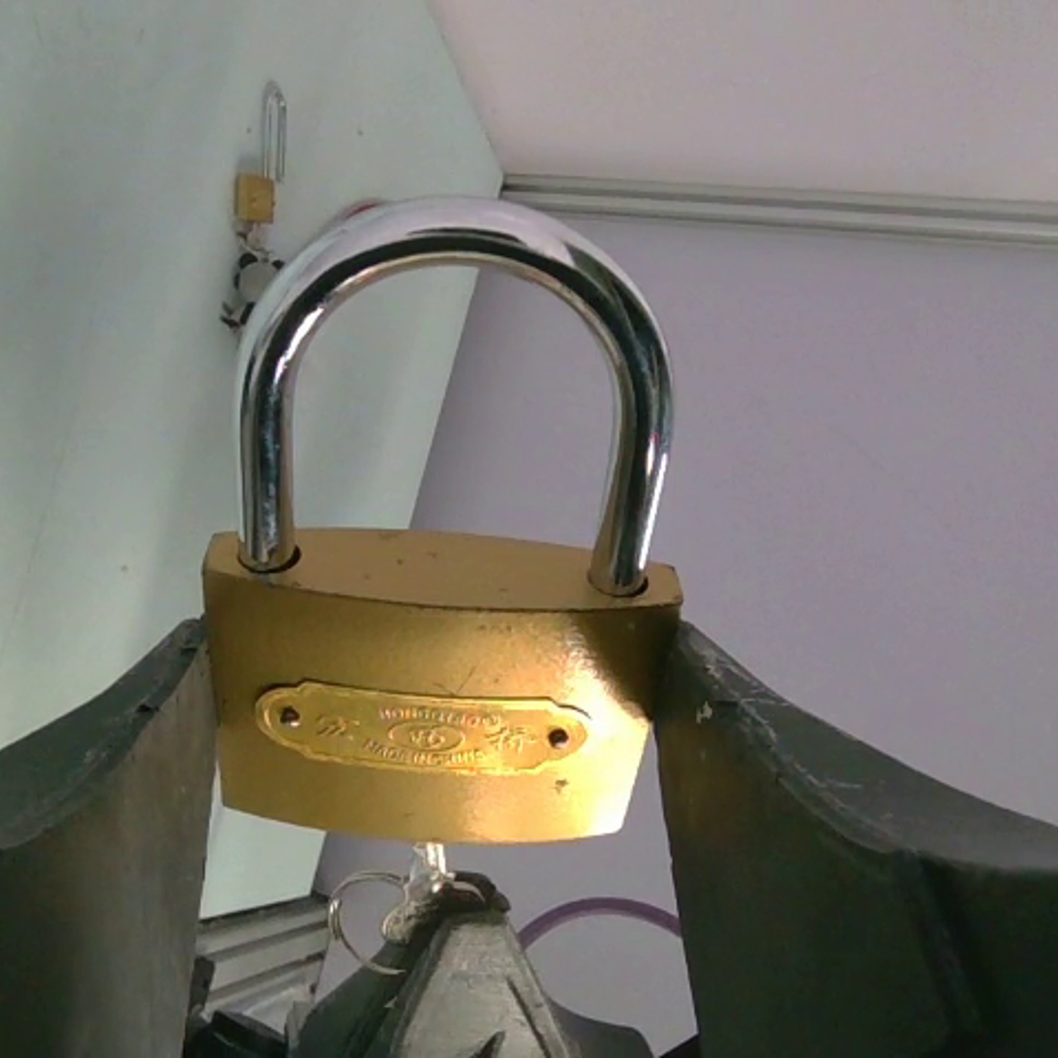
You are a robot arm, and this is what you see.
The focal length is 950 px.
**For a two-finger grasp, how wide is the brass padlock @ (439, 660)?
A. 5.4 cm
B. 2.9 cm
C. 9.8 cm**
A. 5.4 cm

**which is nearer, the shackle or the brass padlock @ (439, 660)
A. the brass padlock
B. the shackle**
B. the shackle

